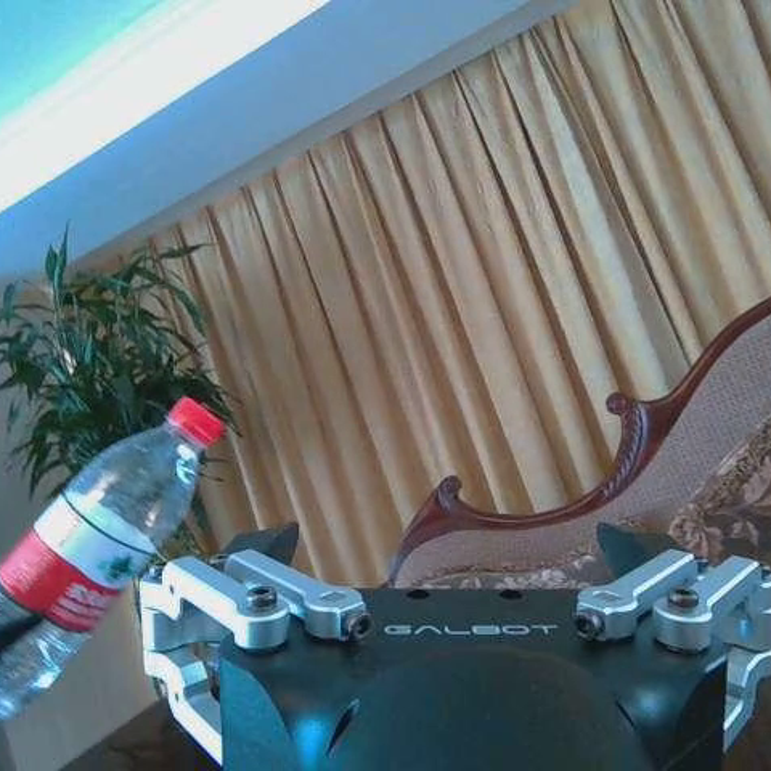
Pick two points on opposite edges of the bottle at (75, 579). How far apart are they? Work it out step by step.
Physical size ≈ 6.2 cm
Opposite edges: (26, 535), (107, 608)
Size in pixels = sqrt((107 - 26)^2 + (608 - 535)^2) = 109 px
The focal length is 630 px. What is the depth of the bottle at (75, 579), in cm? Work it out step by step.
Distance from the camera = focal length * physical size / size in pixels = 630 * 6.2 / 109 = 35.8 cm
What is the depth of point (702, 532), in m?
1.420
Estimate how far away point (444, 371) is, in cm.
246.2
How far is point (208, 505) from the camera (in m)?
2.761
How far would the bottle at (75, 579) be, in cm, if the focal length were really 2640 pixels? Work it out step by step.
Distance from the camera = focal length * physical size / size in pixels = 2640 * 6.2 / 109 = 150.2 cm
